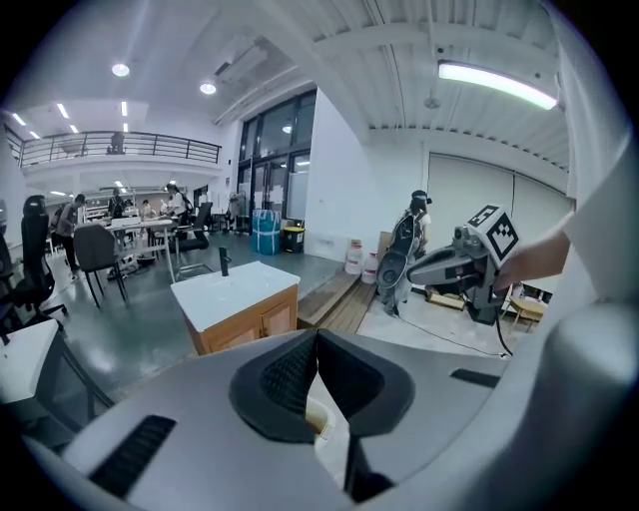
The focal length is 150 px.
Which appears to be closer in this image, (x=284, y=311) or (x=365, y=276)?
(x=284, y=311)

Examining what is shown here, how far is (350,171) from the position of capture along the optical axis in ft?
8.986

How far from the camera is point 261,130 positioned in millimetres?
4238

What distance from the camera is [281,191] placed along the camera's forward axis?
411.6cm

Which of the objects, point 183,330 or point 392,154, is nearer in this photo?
point 183,330

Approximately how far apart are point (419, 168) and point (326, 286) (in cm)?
259.8

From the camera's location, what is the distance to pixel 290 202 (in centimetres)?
401.5

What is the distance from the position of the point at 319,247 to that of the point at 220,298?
2.741m

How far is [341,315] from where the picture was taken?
1.628 metres

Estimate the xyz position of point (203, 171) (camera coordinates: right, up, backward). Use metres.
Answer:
(-4.410, 3.341, -4.567)

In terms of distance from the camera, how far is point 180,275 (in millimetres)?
1616

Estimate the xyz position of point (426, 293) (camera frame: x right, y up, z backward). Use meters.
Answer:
(1.963, -0.661, -2.315)

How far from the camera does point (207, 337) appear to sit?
17.31 inches

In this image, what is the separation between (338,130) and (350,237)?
7.716ft

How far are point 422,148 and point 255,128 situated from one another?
550.6 centimetres

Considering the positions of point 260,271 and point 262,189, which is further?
point 262,189

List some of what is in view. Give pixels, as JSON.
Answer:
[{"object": "bin", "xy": [320, 418]}]

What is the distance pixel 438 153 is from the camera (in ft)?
6.415
